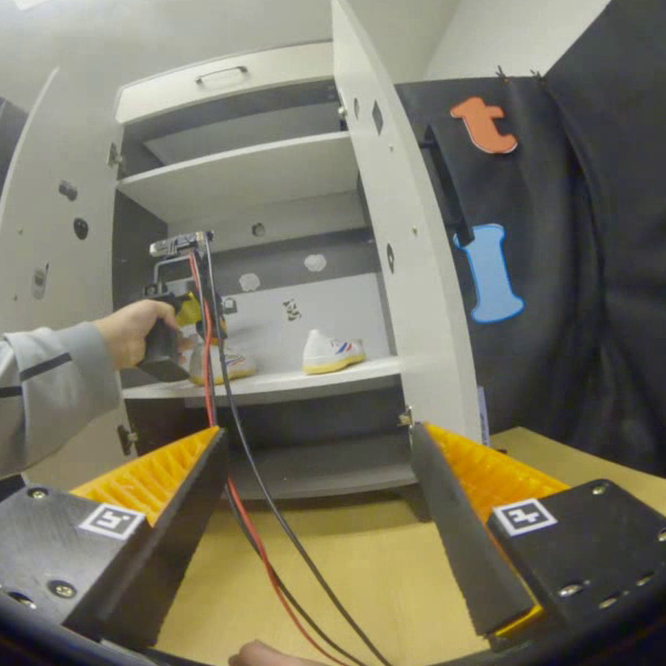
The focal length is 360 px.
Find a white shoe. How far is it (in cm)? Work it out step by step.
Pixel: (329, 355)
Edge pixels: (305, 349), (357, 362)
Apparent size = √((357 - 305)² + (362 - 349)²) = 54 px
Actual size ≈ 8.5 cm
Distance from the camera = focal length · actual size / apparent size = 360 · 8.5 / 54 = 56.7 cm
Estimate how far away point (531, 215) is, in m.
0.946
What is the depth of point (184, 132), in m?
0.702
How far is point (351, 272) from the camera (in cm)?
82.0
